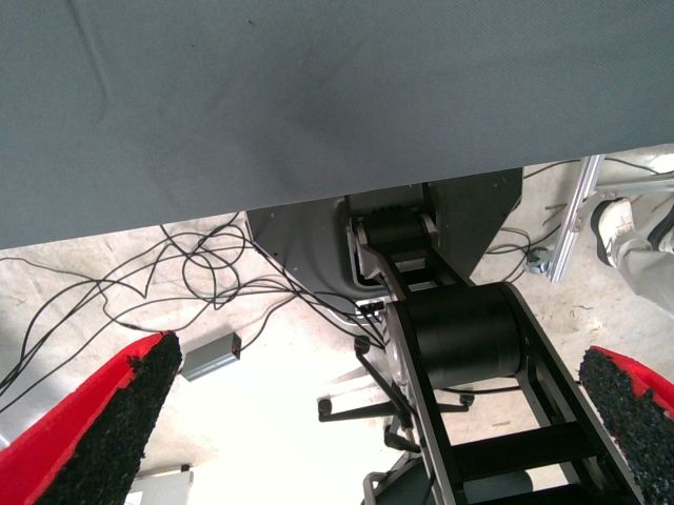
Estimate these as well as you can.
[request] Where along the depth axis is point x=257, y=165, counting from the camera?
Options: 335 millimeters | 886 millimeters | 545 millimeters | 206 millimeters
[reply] 206 millimeters
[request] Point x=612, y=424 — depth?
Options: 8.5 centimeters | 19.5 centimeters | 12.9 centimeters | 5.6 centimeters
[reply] 8.5 centimeters
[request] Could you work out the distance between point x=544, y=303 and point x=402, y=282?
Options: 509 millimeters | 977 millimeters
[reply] 977 millimeters
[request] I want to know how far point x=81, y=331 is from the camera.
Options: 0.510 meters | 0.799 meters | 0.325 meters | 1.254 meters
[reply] 1.254 meters
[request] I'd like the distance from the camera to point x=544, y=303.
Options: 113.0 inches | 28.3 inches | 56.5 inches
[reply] 56.5 inches
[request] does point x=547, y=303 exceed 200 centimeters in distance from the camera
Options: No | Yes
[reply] No
